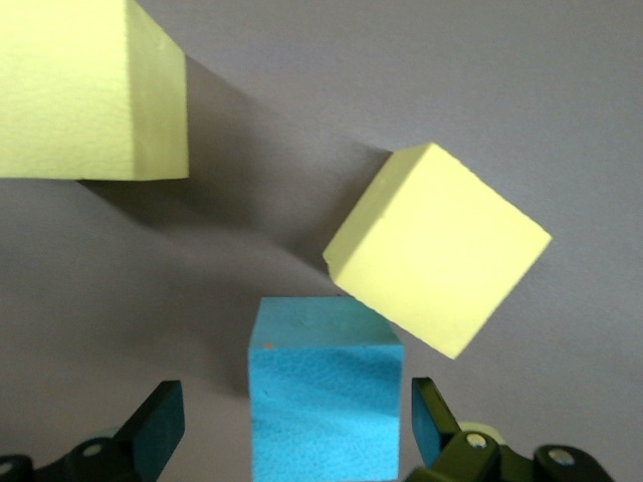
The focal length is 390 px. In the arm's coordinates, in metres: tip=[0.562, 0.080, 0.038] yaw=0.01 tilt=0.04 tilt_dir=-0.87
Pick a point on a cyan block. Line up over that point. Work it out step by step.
Cyan block: at (324, 393)
Where the gripper would land: (298, 384)
Offset right in the picture ≈ 0.010 m
Offset up in the picture ≈ 0.006 m, after correcting for the viewing angle (in raw pixels, the point is below the landing spot)
Picture right, in the arm's axes = (cos(yaw), sin(yaw)) = (cos(0.01), sin(0.01)) = (1.000, 0.010)
Picture up, in the arm's axes = (-sin(yaw), cos(yaw)) = (-0.010, 1.000)
Move = offset right × picture right + offset up × picture up = 0.010 × (1.000, 0.010) + 0.006 × (-0.010, 1.000) = (0.010, 0.006) m
New position = tip + move = (0.562, 0.080) + (0.010, 0.006) = (0.572, 0.086) m
Length of the move = √(0.010² + 0.006²) = 0.012 m
Lined up to begin with (within 0.02 m)? 0.012 < 0.02, so yes
